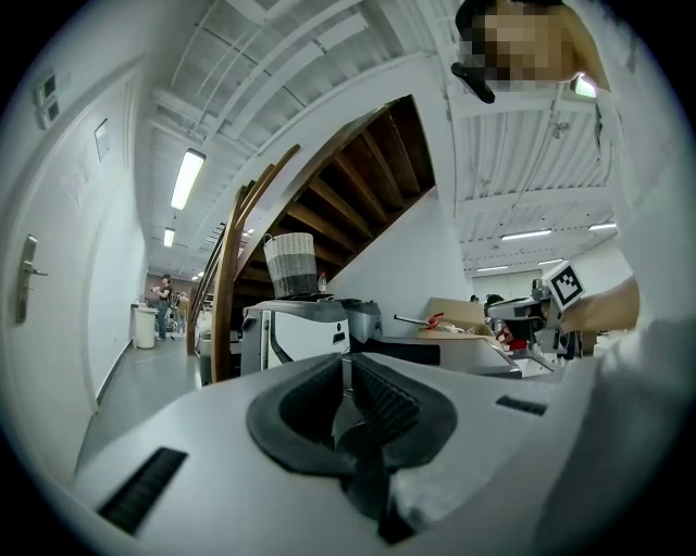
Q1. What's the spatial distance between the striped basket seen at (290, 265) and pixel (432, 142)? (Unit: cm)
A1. Somewhere around 154.8 cm.

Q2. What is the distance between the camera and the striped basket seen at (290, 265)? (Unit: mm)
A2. The striped basket seen at (290, 265) sits about 1049 mm away.

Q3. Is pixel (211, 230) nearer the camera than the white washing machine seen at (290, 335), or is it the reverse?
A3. The white washing machine seen at (290, 335) is nearer the lens.

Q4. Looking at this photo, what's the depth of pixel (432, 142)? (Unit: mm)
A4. Roughly 1085 mm from the viewpoint.

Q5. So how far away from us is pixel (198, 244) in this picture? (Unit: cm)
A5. Maybe 300.7 cm.

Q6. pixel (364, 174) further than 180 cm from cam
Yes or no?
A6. no

